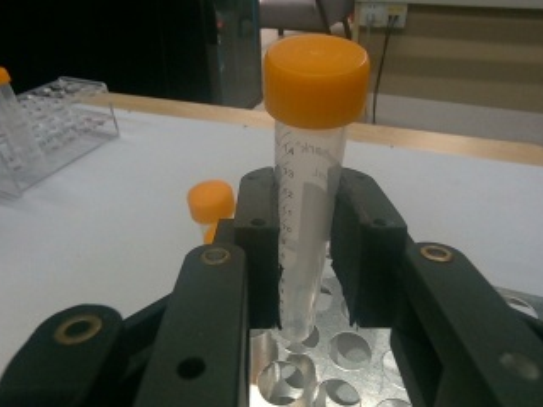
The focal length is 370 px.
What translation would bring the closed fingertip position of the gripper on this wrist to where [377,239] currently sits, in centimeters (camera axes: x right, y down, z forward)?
(1.1, 0.1, -3.7)

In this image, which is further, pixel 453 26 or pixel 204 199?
pixel 453 26

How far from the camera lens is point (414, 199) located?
0.369 meters

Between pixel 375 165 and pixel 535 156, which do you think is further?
pixel 535 156

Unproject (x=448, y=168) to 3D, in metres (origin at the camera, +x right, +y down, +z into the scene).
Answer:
(0.200, -0.039, 0.410)

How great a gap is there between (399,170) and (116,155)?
0.344 m

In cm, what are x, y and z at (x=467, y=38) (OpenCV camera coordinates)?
(70.6, -59.6, 130.7)

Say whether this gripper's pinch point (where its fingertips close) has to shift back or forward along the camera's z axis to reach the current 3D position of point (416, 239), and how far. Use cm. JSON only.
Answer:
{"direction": "forward", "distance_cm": 20.8}

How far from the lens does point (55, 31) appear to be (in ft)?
3.378

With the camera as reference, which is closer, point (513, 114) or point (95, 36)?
point (95, 36)

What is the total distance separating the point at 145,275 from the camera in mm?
300

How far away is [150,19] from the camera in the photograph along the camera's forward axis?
1349mm

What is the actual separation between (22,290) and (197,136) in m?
0.279

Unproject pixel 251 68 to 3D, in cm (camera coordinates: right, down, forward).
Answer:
(-10.6, -74.0, 202.1)

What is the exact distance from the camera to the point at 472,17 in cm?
127.1

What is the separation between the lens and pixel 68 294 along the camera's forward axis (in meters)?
0.288

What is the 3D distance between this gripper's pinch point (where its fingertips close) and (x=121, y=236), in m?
0.273

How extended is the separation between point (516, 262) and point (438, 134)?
0.888 feet

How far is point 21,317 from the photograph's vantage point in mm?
271

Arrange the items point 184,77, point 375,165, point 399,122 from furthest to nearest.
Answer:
point 399,122 → point 184,77 → point 375,165

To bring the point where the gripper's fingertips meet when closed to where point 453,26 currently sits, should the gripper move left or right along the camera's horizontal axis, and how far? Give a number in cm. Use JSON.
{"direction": "right", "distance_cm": 64.4}

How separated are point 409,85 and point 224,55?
83.4 cm

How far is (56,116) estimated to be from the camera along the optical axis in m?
0.447

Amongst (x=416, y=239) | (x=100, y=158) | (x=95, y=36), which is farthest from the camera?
(x=95, y=36)

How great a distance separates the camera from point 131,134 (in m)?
0.512

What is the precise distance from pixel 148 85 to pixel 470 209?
1.369 meters

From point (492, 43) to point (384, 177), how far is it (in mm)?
1225
